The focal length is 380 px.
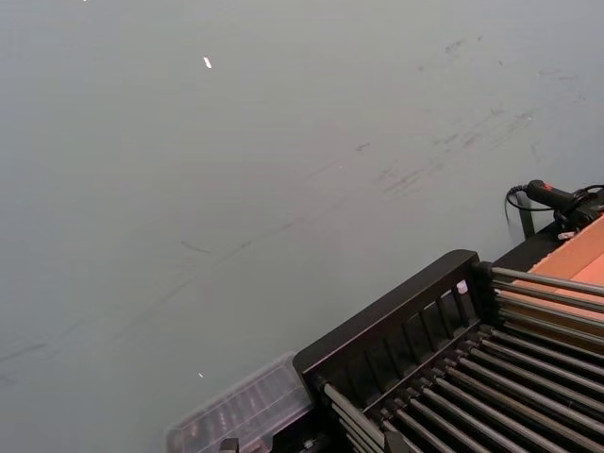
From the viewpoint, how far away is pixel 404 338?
0.399 metres

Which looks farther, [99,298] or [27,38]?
[99,298]

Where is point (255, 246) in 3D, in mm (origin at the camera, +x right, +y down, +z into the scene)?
(-58, 23, 436)

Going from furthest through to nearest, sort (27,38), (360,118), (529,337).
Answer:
1. (360,118)
2. (529,337)
3. (27,38)

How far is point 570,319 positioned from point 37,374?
0.534 metres

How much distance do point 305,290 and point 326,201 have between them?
0.118 meters

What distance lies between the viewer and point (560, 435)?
27.2 cm

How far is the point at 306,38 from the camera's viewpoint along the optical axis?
1.220 feet

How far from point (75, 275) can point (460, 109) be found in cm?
49.6

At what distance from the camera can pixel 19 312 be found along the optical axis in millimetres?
383

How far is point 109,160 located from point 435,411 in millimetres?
388

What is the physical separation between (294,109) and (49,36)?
22.3 cm

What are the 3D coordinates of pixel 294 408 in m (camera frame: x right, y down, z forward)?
(-0.010, 0.184, 0.378)

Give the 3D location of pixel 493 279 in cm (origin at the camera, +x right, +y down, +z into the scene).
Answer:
(18.9, 5.4, 37.6)

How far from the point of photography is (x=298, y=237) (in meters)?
0.451

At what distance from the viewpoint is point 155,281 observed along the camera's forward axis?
0.412 metres

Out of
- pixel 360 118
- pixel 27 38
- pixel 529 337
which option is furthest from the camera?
pixel 360 118

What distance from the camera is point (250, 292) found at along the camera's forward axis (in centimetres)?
45.3

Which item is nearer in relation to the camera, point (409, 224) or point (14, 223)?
point (14, 223)

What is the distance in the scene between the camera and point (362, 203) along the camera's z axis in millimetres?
471

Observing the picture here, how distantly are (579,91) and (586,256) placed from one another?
0.313 m

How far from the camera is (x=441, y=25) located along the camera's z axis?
0.433 m
